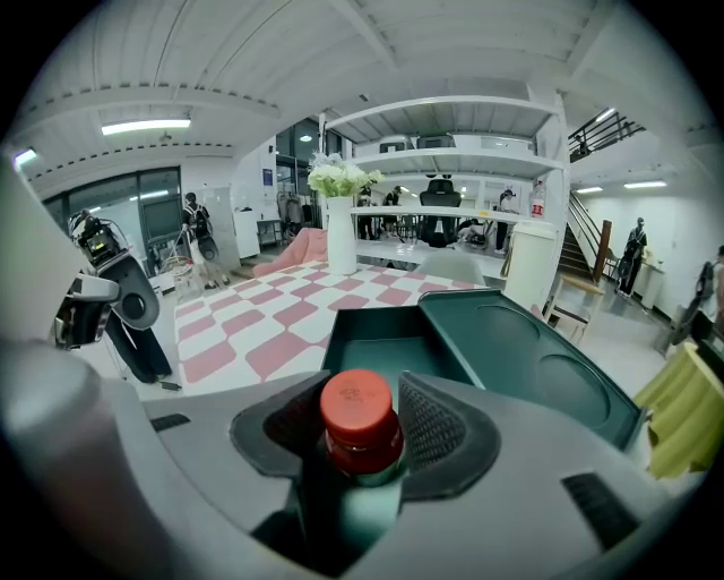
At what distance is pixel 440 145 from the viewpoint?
1.022 metres

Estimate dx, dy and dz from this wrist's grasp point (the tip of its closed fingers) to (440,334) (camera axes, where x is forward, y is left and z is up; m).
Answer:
(0.058, -0.084, 0.005)

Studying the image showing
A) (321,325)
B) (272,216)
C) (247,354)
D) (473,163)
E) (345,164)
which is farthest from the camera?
(272,216)

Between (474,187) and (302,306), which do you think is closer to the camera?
(302,306)

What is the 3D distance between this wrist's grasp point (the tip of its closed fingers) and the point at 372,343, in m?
0.135

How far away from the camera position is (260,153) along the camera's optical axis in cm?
332.6

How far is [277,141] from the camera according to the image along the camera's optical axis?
3834 mm

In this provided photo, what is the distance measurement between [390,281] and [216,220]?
14.403 feet

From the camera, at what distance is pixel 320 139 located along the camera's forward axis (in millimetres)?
1289

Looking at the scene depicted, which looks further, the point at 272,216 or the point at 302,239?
the point at 272,216

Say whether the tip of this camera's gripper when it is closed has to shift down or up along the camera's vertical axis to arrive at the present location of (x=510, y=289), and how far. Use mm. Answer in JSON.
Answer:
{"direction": "up", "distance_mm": 50}

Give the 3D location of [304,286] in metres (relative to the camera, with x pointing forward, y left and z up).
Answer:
(0.466, 0.172, 0.006)

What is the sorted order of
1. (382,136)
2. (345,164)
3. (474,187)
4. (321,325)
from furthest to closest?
(474,187)
(382,136)
(345,164)
(321,325)

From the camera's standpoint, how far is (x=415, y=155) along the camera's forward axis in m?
1.040

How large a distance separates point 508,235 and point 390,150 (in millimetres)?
3811

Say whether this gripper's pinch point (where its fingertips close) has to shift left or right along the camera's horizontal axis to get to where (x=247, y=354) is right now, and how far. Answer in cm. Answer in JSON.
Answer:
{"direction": "left", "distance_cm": 17.2}

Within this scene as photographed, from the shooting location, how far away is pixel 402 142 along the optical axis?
119.3 cm

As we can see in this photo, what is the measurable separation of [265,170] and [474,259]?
521.4 centimetres

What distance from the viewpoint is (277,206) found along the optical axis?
424.4 centimetres

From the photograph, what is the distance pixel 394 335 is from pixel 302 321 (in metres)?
0.172

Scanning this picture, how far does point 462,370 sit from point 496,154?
55.47 inches

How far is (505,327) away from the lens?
0.158m

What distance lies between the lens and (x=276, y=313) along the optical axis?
329 mm

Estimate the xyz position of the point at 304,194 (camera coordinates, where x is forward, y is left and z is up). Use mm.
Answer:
(5160, 2050, 3175)

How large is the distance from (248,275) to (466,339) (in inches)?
147.90

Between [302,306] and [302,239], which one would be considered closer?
[302,306]

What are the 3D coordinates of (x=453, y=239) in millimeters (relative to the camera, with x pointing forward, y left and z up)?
(2056, -1152, 640)
